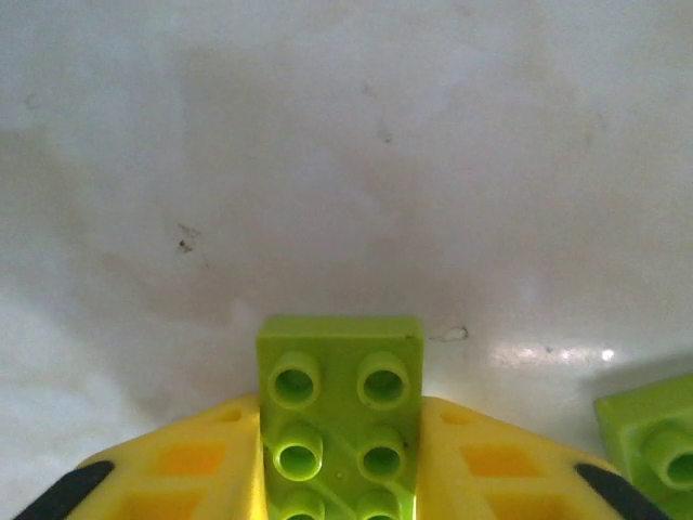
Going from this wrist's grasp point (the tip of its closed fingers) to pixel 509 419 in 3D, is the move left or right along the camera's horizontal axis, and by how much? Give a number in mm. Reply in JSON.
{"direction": "right", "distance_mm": 37}

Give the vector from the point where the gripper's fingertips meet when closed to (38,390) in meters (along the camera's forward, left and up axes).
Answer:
(0.001, 0.069, 0.006)

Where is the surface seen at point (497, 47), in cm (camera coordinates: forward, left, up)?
(7.3, -2.7, 3.7)

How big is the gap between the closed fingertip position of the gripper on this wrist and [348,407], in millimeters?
15

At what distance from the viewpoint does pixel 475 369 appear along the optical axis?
90 millimetres

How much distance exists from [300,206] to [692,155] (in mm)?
73

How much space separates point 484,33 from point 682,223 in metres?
0.052

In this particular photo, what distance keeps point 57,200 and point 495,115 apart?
85mm

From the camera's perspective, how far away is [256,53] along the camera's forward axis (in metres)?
0.075

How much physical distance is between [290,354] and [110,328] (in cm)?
4.2

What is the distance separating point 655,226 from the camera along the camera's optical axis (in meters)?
0.081

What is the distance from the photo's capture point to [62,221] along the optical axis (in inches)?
3.32

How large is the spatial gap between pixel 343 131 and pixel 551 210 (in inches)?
1.66

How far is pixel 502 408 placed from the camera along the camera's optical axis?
9.2 cm

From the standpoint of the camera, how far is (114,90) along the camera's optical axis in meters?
0.077

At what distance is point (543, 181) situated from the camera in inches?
3.11

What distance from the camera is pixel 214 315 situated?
0.291 ft

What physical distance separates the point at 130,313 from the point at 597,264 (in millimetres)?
95

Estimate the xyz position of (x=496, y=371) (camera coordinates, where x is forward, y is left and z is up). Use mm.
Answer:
(90, -33, -23)

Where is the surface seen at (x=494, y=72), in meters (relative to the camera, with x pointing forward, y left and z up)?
(0.074, -0.027, 0.034)

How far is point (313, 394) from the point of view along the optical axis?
0.253 ft
